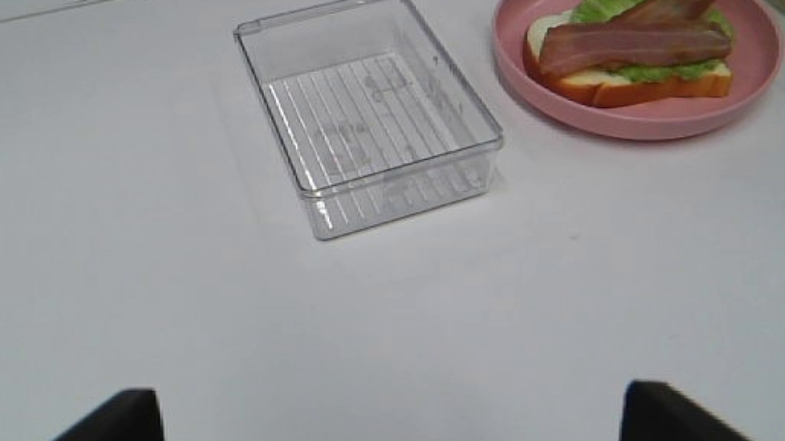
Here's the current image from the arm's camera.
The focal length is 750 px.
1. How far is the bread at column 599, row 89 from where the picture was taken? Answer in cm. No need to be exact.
53 cm
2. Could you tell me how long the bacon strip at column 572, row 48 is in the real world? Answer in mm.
131 mm
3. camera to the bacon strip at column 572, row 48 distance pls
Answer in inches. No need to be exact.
21 in
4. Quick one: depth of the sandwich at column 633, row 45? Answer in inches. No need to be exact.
21 in
